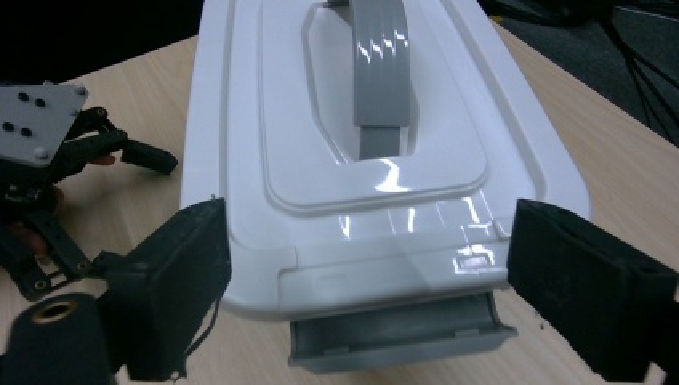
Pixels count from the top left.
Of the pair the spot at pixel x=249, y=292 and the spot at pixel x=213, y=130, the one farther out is the spot at pixel x=213, y=130.
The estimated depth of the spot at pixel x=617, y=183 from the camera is 30.1 centimetres.
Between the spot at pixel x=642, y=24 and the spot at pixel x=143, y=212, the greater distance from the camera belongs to the spot at pixel x=642, y=24.
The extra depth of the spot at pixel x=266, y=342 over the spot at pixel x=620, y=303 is 17.9 centimetres.
